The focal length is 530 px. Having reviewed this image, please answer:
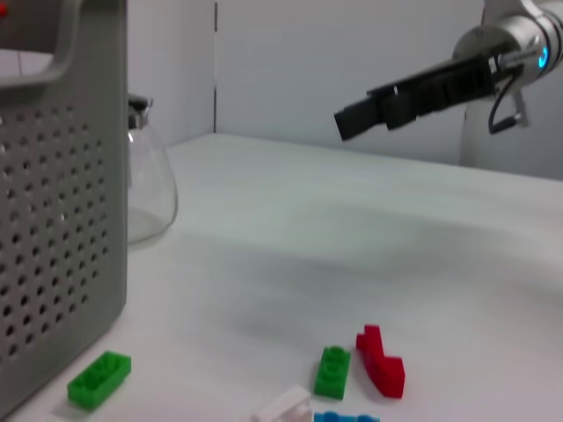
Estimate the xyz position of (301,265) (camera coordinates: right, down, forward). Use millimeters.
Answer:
(21, 42, 436)

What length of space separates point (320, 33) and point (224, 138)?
0.721ft

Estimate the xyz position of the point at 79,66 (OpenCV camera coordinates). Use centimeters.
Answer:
(-9.2, -7.0, 25.4)

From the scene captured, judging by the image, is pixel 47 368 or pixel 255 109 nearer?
pixel 47 368

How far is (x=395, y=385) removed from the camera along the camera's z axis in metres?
0.287

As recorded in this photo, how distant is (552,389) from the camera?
0.992 ft

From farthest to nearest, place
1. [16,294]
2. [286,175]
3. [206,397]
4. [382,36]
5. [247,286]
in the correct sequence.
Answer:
[382,36]
[286,175]
[247,286]
[206,397]
[16,294]

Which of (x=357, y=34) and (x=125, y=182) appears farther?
(x=357, y=34)

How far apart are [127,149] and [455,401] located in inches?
8.98

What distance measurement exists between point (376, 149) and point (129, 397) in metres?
0.638

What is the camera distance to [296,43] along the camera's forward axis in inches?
32.48

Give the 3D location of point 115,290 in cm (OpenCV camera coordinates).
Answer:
(-9.5, 4.5, 31.9)

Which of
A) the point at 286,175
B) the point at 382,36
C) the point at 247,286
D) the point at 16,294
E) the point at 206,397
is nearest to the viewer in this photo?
the point at 16,294

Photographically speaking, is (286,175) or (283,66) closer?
(286,175)

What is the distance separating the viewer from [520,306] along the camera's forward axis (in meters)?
0.392

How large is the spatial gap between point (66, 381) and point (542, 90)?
71.9cm

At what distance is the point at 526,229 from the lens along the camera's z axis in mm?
543

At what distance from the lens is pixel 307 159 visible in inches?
30.30

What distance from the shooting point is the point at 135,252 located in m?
0.443

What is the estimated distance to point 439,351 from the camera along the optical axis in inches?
13.06

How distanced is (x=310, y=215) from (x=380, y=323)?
0.674 ft

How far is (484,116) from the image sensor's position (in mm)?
782

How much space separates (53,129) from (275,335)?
179mm
